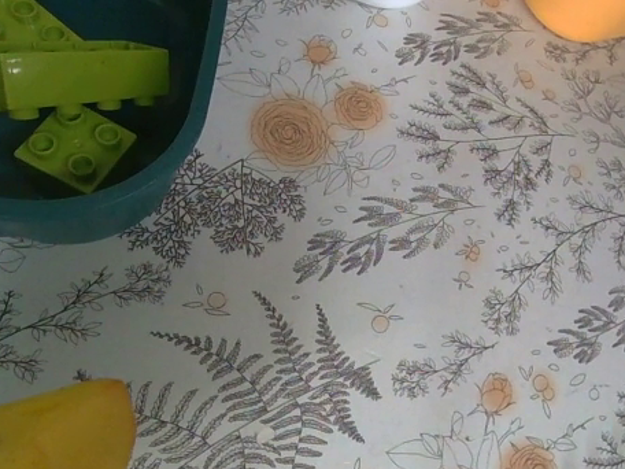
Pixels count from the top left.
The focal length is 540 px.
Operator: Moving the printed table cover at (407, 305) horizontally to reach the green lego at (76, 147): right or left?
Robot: Left.
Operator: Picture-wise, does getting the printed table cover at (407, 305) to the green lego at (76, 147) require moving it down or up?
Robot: Up.
